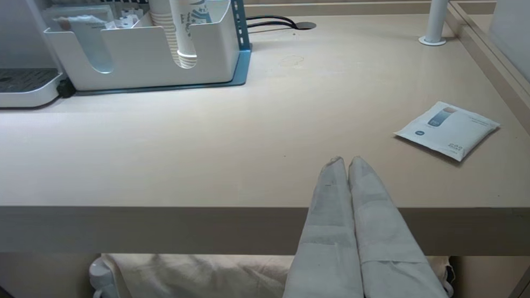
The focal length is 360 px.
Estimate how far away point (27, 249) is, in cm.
49.9
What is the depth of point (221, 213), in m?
0.418
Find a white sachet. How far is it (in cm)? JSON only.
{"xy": [449, 129], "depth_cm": 50.2}
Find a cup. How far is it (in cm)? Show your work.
Pixel: (188, 18)
Edges: (175, 25), (210, 18)
Size in pixels = √((210 − 175)² + (25 − 18)²) = 36 px
Real size ≈ 5.7 cm
Distance = focal length × real size ÷ size in pixels = 360 × 5.7 ÷ 36 = 57.0 cm
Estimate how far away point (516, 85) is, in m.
0.554
